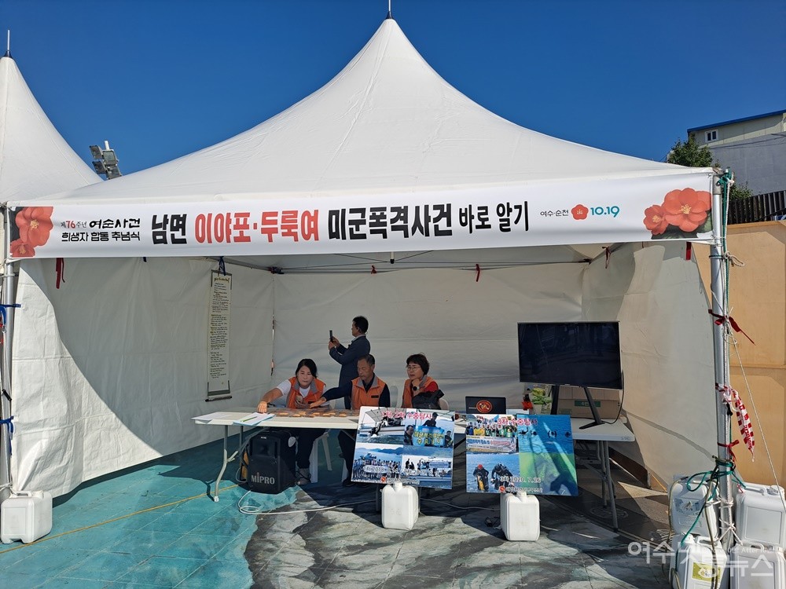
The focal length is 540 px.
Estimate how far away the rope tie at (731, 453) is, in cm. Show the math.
Opposite edges: (737, 439), (733, 466)
True size ~ 16.0 cm
Size in pixels = sqrt((737 - 733)**2 + (466 - 439)**2) = 27 px
Distance from the camera = focal length * true size / size in pixels = 540 * 16.0 / 27 = 320.0 cm
